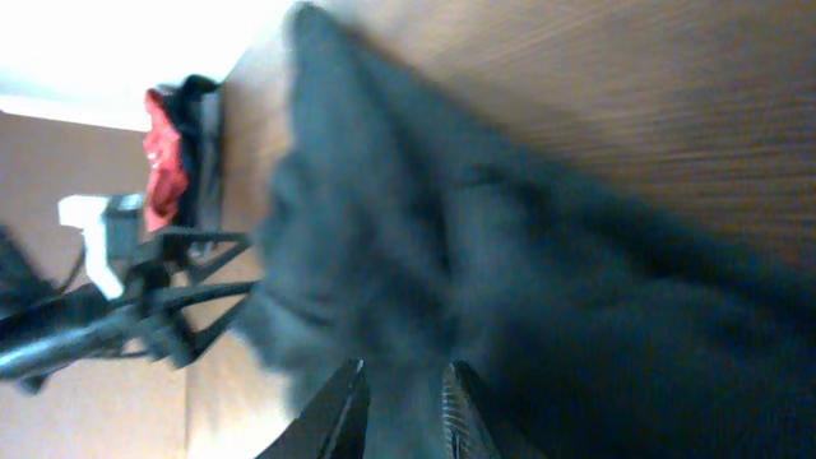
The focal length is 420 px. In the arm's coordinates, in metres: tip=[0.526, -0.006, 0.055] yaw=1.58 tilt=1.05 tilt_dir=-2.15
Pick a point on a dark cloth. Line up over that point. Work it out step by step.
Dark cloth: at (536, 293)
Going straight down, the gripper lands at: (527, 355)
Error right in the image ≈ 0.001 m
Error up in the image ≈ 0.018 m
Image right, in the arm's axes = (cos(yaw), sin(yaw)) = (cos(1.58), sin(1.58)) = (-0.009, 1.000)
Image up, in the arm's axes = (-sin(yaw), cos(yaw)) = (-1.000, -0.009)
Move = error right × image right + error up × image up = 0.001 × (-0.009, 1.000) + 0.018 × (-1.000, -0.009) = (-0.018, 0.001) m
New position = tip + move = (0.526, -0.006) + (-0.018, 0.001) = (0.508, -0.005) m
Length of the move = √((-0.018)² + 0.001²) = 0.018 m
Lined up to begin with (within 0.02 m)? 0.018 < 0.02, so yes
